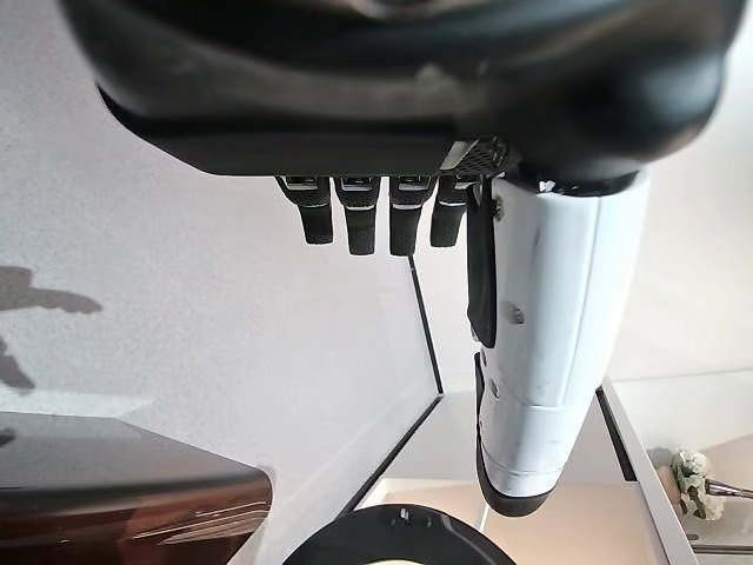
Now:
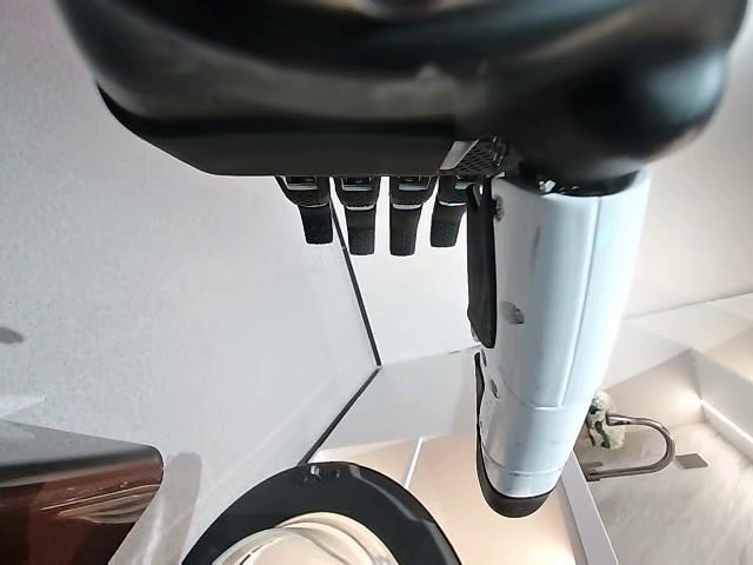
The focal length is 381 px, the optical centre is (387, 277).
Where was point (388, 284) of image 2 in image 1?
[457, 310]
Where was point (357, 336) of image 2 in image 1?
[421, 360]
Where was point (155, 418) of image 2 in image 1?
[240, 428]
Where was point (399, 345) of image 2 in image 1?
[463, 374]
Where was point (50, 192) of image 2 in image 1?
[172, 211]
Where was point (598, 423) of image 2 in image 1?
[692, 488]
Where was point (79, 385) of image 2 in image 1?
[181, 391]
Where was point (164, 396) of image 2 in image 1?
[249, 407]
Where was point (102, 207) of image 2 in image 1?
[212, 226]
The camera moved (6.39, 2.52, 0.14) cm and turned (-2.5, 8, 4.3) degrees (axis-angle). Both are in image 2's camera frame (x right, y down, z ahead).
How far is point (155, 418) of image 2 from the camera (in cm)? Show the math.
Match in image 1: (240, 428)
Lens distortion: small
Corrected for the turn = (240, 428) rotated by (2.5, -8, -4.3) degrees = (190, 431)
Parallax in x = 190 − 155 = 35 px
Pixels from centre = 190 − 387 = -197 px
Depth = (focal length × move right − pixels from centre × move ahead) / parallax = (381 × 6.39 − (-197) × 0.14) / 35 = (2434.59 − (-27.58)) / 35 = 2462.17 / 35 = 70.3 cm
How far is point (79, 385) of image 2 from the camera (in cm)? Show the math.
Match in image 1: (181, 391)
Lens distortion: small
Corrected for the turn = (181, 391) rotated by (2.5, -8, -4.3) degrees = (119, 401)
Parallax in x = 119 − 79 = 40 px
Pixels from centre = 119 − 387 = -268 px
Depth = (focal length × move right − pixels from centre × move ahead) / parallax = (381 × 6.39 − (-268) × 0.14) / 40 = (2434.59 − (-37.52)) / 40 = 2472.11 / 40 = 61.8 cm
